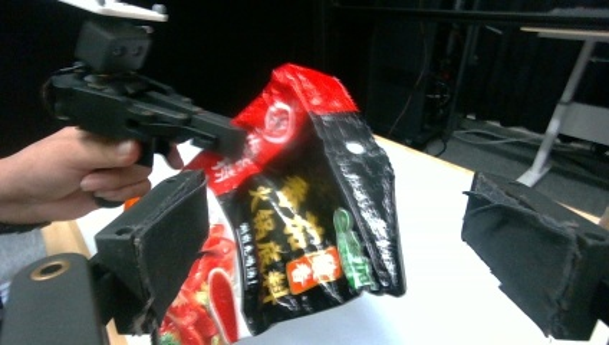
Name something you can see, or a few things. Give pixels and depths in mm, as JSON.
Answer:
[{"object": "packet", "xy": [316, 194], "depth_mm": 183}]

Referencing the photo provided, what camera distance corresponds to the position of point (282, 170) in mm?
206

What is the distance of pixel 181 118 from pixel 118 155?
0.055m

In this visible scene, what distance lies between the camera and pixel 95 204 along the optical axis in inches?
10.49

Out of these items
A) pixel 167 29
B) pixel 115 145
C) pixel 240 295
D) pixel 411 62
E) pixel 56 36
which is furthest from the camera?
pixel 411 62

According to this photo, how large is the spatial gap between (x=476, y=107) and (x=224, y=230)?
7.468 feet

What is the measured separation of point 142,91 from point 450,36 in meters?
2.118

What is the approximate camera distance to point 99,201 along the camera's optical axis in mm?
261

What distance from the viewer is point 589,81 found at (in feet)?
4.767

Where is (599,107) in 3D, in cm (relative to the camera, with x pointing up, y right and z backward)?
(27.0, 123.3, -129.5)

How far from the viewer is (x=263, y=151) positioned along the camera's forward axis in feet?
0.708

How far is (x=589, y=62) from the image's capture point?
4.176 feet

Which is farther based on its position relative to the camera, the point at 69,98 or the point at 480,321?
the point at 480,321

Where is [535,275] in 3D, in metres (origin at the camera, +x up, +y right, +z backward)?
(-0.023, 0.051, -0.068)

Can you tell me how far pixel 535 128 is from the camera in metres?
1.898

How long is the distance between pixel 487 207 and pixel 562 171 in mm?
1983

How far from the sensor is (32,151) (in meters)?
0.222

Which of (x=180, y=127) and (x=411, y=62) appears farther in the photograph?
(x=411, y=62)
